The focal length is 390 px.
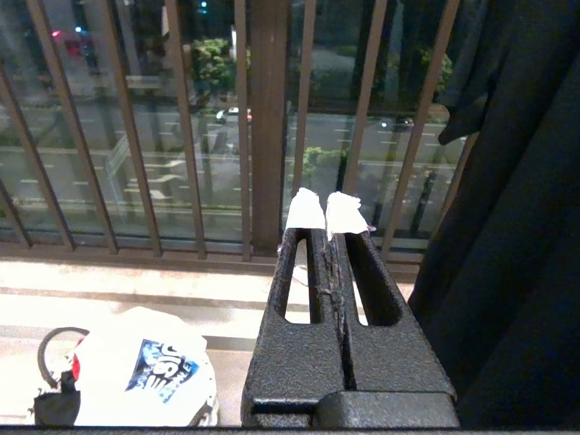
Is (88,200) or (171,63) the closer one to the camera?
(171,63)

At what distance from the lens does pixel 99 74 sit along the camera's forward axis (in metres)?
0.81

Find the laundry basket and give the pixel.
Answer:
[53,362]

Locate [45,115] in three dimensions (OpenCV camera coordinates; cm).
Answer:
(-55.5, -23.2, 87.9)

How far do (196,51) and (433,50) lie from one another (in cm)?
46.5

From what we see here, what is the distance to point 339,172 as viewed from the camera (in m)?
0.95

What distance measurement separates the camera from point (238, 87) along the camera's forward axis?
31.76 inches

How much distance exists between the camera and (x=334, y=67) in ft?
2.56

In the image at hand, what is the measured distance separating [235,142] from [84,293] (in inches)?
24.57

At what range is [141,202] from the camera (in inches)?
41.34

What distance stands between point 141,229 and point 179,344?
397 mm

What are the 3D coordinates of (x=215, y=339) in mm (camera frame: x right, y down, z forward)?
(-239, 389, 1246)

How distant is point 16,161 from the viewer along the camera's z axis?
96.9 centimetres

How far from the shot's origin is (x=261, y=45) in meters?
0.75

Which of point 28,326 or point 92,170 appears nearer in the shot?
point 92,170

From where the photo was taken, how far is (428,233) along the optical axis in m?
1.09

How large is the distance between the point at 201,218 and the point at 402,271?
0.58 metres

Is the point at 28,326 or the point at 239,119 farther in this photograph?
the point at 28,326
